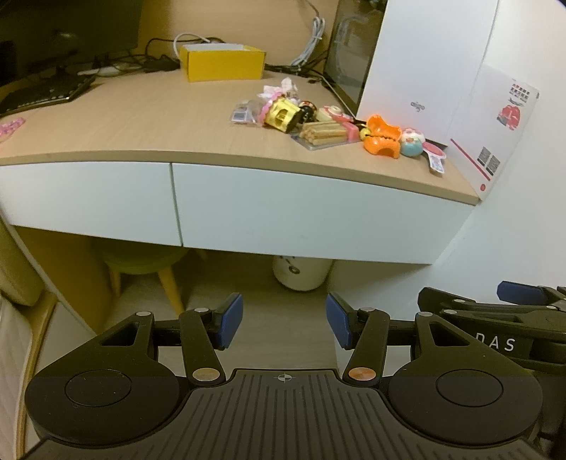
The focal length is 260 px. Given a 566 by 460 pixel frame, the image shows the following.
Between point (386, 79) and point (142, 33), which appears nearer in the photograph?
point (386, 79)

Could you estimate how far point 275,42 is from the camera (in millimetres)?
602

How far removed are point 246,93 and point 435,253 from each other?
1.537ft

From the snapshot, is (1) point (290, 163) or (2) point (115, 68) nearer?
(1) point (290, 163)

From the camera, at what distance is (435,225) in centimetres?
37.6

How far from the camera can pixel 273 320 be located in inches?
41.61

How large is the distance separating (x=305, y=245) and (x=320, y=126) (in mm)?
178

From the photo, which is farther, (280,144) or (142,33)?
(142,33)

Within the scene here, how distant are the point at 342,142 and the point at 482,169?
9.35 inches

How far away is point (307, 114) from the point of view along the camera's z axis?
0.355 m

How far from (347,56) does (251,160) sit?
1.150 ft

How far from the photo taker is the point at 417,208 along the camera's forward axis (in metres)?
0.353

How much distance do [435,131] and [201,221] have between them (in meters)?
0.426

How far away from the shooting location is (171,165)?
11.44 inches

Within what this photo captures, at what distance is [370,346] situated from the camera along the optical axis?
0.071m

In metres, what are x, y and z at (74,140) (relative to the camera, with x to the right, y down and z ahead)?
(-0.302, -0.138, 0.266)

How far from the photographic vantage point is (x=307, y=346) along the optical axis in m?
1.001

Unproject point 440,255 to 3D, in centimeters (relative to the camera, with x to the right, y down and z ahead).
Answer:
(28.1, 3.4, 42.4)

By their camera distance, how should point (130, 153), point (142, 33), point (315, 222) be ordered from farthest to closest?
point (142, 33) → point (315, 222) → point (130, 153)

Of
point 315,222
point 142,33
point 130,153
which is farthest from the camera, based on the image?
point 142,33

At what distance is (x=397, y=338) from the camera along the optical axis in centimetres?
8.8

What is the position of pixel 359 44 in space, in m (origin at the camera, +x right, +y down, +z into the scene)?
(0.132, -0.345, 0.367)

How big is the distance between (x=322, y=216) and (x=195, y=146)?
0.191 metres
